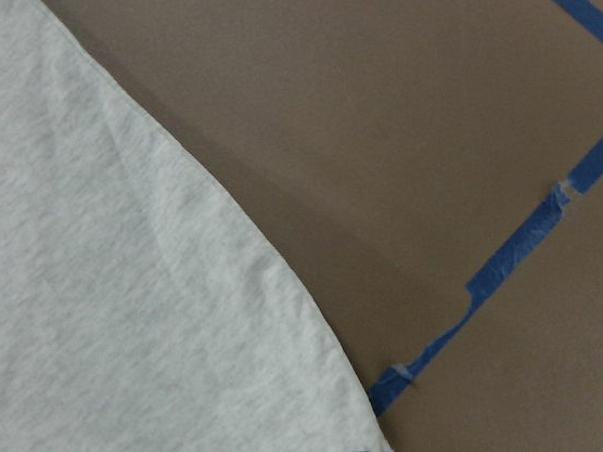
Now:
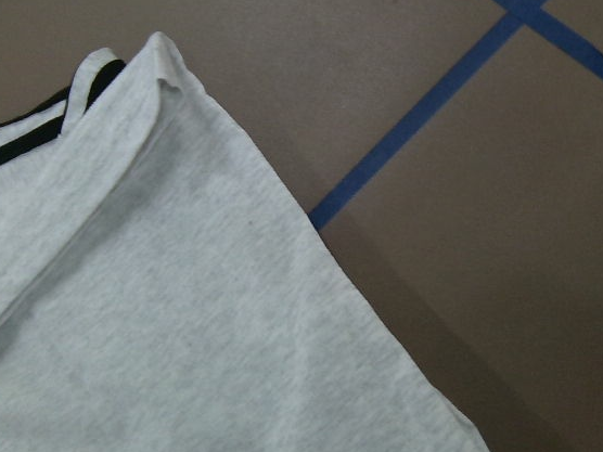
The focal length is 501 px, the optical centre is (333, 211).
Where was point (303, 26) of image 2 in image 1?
out of view
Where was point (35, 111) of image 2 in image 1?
out of view
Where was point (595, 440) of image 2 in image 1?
out of view
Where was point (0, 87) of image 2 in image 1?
out of view
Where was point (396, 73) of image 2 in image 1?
out of view
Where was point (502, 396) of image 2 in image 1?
out of view
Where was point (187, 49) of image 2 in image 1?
out of view
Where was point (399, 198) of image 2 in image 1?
out of view
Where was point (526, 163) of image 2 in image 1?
out of view
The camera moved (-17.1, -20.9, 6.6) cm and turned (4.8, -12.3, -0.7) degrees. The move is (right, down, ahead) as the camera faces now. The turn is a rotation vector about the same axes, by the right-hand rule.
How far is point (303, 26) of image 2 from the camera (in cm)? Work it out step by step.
Same point in image 1: out of view, so can't triangulate
Depth: about 26.2 cm
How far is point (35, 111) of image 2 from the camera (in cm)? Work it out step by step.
Same point in image 1: out of view, so can't triangulate
Depth: about 28.8 cm
